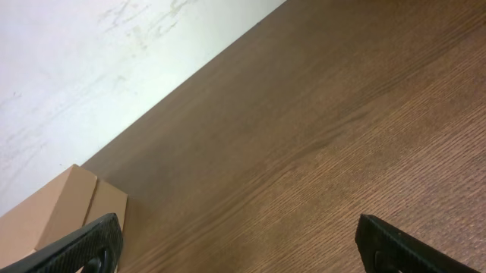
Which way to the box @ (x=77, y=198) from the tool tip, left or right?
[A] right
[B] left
[B] left
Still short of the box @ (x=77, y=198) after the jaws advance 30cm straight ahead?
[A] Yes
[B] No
[B] No
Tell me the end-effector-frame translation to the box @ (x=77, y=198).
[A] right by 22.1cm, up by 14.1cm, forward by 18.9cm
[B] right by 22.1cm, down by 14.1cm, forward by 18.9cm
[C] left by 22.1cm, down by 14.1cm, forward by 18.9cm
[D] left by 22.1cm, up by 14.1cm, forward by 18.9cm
[C] left by 22.1cm, down by 14.1cm, forward by 18.9cm
